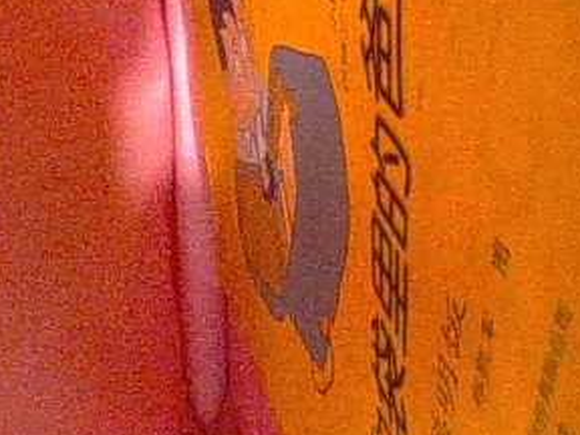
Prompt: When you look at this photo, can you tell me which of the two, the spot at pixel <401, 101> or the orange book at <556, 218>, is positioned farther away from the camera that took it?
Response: The more distant is the spot at pixel <401, 101>.

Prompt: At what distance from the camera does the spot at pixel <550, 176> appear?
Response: Estimated at 7.4 centimeters.

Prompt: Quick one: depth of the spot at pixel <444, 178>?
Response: Roughly 9.6 centimeters from the viewpoint.

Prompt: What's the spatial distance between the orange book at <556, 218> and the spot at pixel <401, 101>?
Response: 3.7 centimeters or so.

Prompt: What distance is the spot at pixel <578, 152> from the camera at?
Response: The camera is 6.9 centimeters from the spot at pixel <578, 152>.

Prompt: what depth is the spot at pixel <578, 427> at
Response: Looks like 7.3 centimeters.

